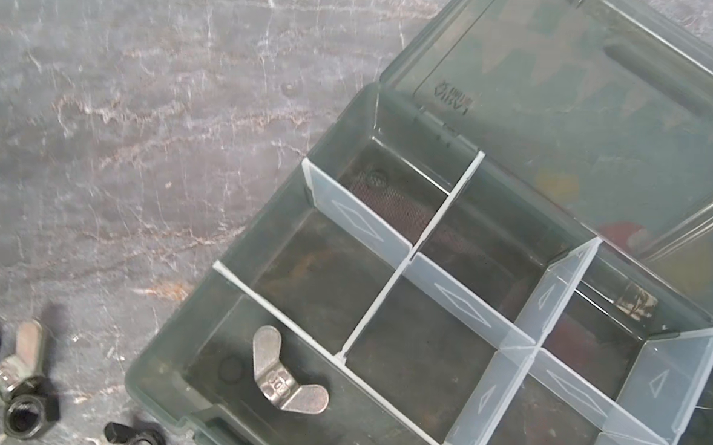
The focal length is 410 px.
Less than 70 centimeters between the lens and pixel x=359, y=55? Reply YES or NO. YES
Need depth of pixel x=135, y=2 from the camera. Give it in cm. 31.9 centimeters
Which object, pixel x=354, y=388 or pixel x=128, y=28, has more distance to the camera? pixel x=128, y=28
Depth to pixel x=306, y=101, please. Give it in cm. 29.5 centimeters
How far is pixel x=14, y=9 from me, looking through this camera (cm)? 31.4 centimeters
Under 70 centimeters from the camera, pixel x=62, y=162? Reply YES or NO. YES
